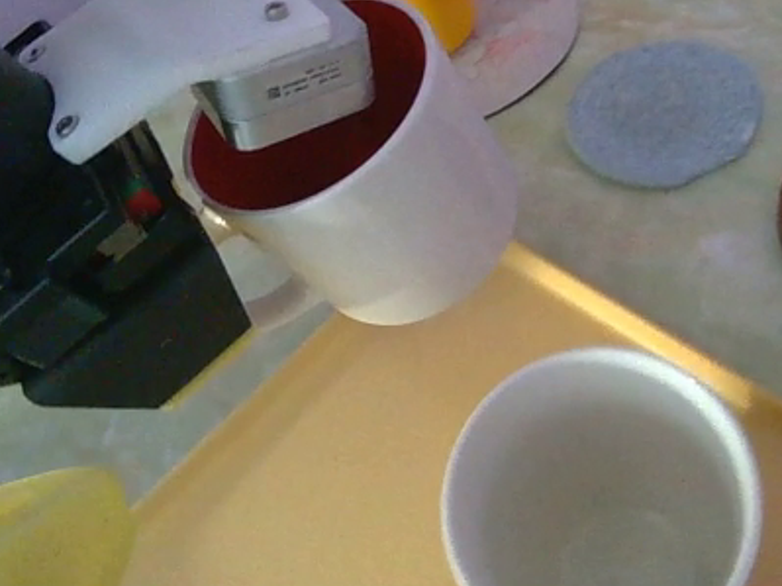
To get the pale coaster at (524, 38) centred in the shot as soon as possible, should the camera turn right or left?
right

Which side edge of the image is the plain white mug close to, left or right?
right

